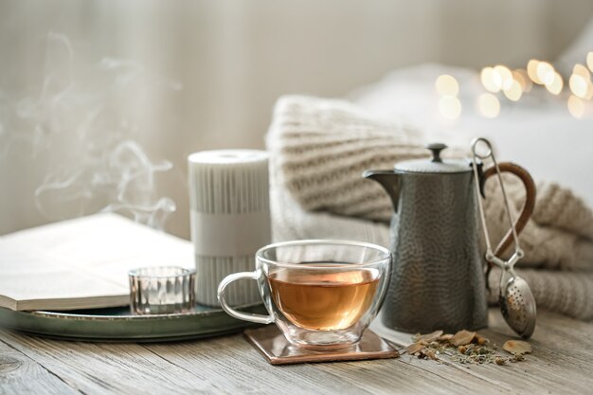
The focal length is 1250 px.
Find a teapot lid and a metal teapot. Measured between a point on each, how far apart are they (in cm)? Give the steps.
Teapot lid: at (434, 163), depth ≈ 99.9 cm
Metal teapot: at (439, 243), depth ≈ 98.8 cm
Offset across the image ≈ 6.4 cm
Depth offset = 99.9 - 98.8 = 1.1 cm
Distance = √(offset across the image² + depth offset²) = √(6.4² + 1.1²) = 6.5 cm
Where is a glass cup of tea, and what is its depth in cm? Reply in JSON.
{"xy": [316, 289], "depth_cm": 92.3}
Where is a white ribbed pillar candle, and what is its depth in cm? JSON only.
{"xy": [227, 218], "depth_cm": 102.6}
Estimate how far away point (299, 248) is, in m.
1.014
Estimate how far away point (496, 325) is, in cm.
102.0
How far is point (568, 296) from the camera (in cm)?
107.2
